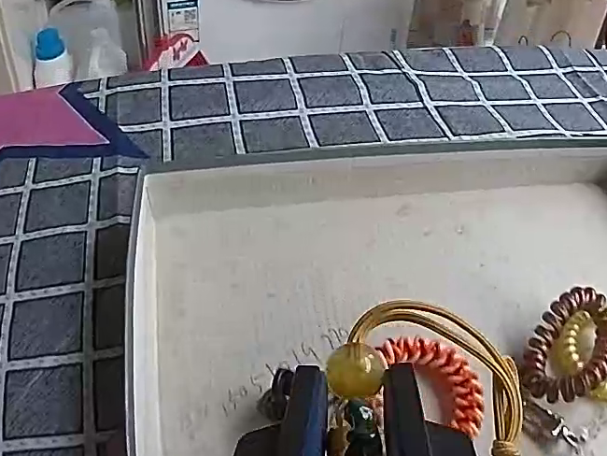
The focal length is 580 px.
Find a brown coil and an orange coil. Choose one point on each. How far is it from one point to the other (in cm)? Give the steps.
Brown coil: pixel (575, 301), depth ≈ 24.4 cm
Orange coil: pixel (456, 385), depth ≈ 22.6 cm
Difference in the image plane ≈ 6.6 cm
Depth difference = 24.4 − 22.6 = 1.8 cm
Total distance = √(difference in the image plane² + depth difference²) = √(6.6² + 1.8²) = 6.8 cm
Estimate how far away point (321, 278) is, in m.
0.268
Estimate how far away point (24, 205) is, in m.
0.285
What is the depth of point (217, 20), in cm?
118.1
